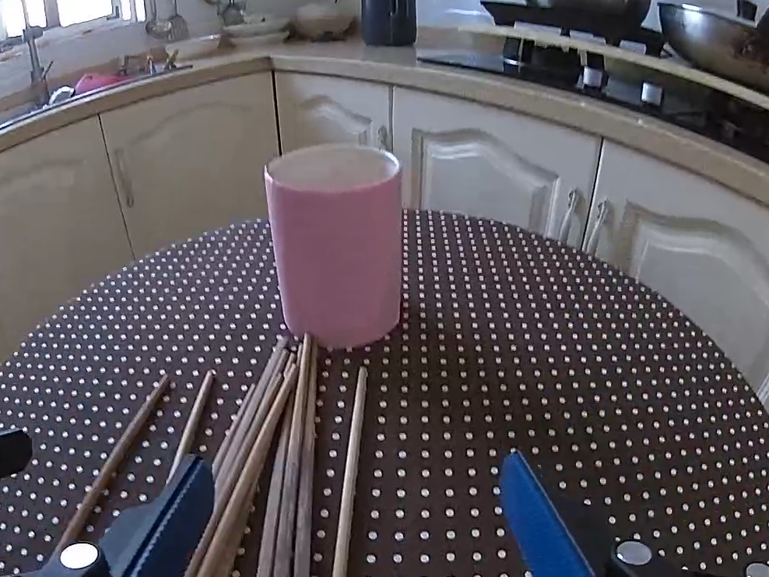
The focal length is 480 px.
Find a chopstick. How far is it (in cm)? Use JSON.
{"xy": [338, 551], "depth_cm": 19.6}
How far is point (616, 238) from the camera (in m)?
0.602
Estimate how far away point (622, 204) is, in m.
0.569
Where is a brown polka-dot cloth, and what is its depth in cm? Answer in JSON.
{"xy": [520, 343], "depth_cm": 30.8}
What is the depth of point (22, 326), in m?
0.899
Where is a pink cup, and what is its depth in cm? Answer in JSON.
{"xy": [335, 199], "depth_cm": 26.0}
